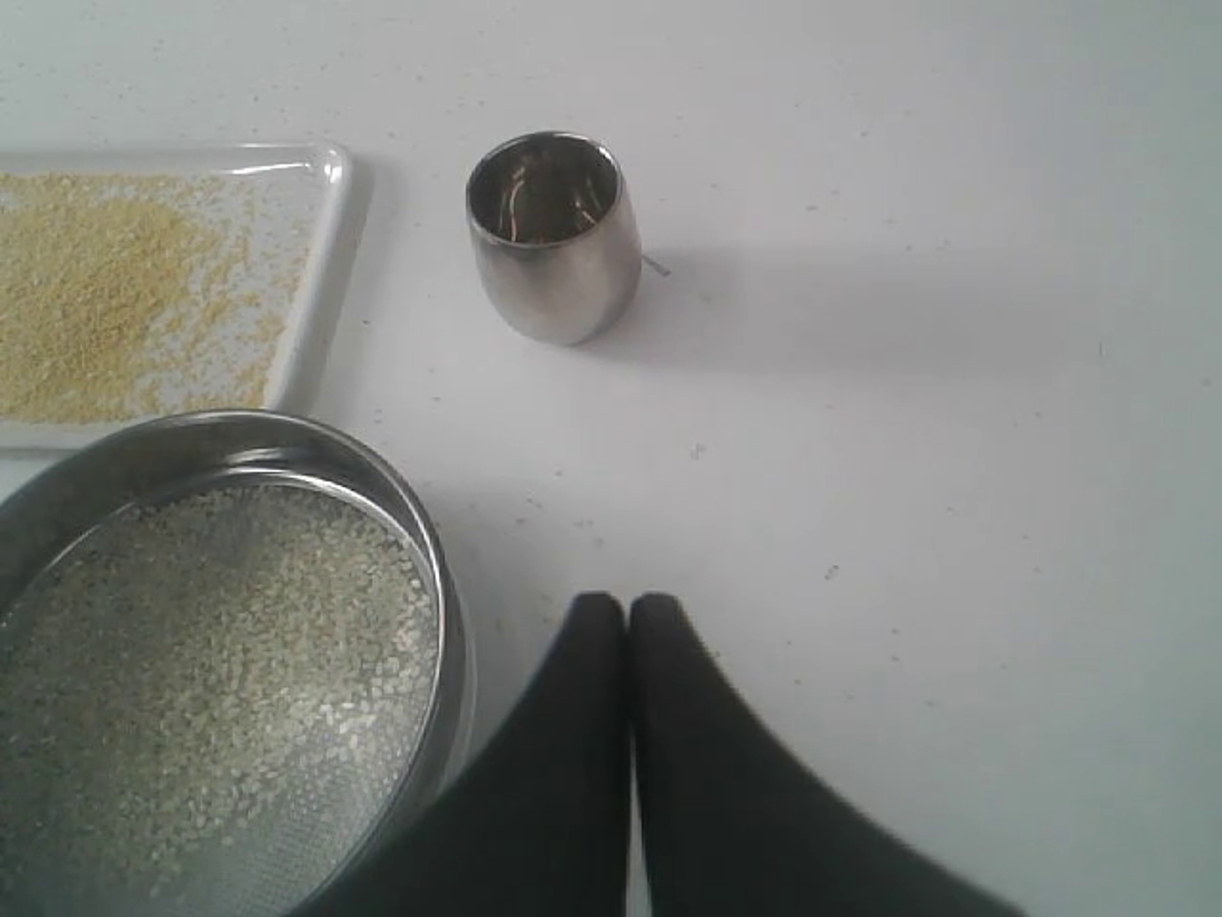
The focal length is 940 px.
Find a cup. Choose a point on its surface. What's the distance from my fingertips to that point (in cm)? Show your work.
Where the fingertips would meet: at (621, 678), depth ≈ 12.0 cm
Cup: at (548, 211), depth ≈ 44.1 cm
Forward = object depth - fingertip depth = 44.1 - 12.0 = 32.1 cm
Right of the fingertips ≈ -3.0 cm
Down from the fingertips ≈ -12.9 cm
Total distance = √(forward² + right² + down²) = √(32.1² + (-3.0)² + (-12.9)²) = 34.7 cm
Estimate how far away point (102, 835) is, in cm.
30.6
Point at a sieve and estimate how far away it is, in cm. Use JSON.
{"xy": [188, 501], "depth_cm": 35.5}
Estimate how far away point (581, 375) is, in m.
0.438
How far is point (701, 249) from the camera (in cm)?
47.6
